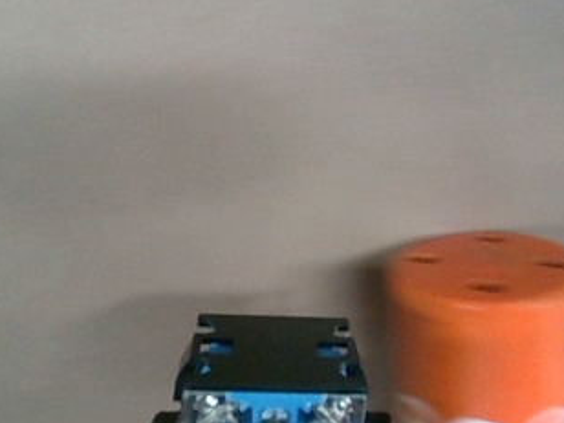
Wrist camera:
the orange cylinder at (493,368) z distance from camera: 15.1 centimeters
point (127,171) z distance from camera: 17.4 centimeters
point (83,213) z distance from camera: 17.6 centimeters
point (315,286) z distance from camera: 18.7 centimeters
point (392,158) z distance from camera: 17.8 centimeters
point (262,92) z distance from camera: 17.0 centimeters
